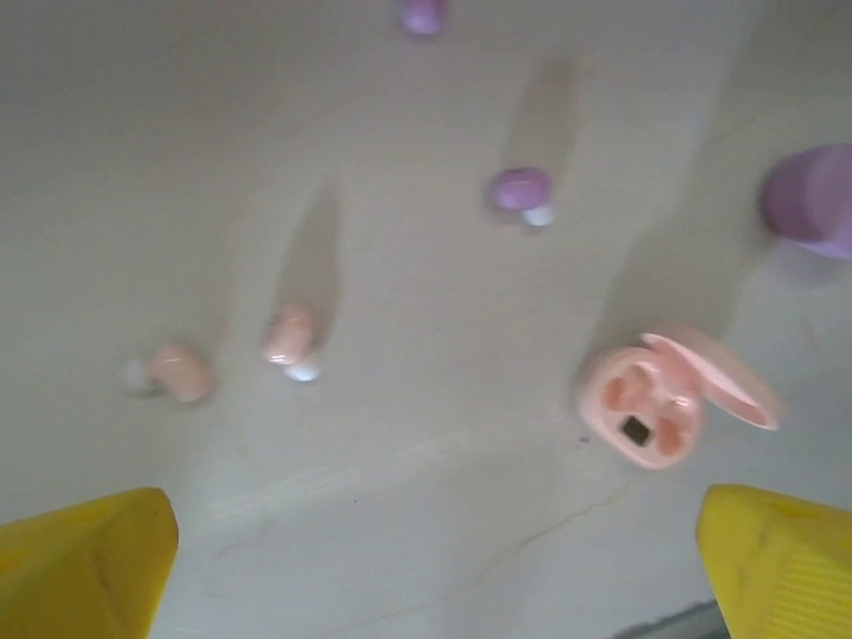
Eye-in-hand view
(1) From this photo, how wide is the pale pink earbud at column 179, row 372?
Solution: 1.7 cm
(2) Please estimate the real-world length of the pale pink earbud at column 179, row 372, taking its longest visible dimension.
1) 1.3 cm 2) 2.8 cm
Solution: 2
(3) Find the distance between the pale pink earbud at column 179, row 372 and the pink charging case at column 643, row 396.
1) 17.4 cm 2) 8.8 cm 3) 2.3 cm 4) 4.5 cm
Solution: 1
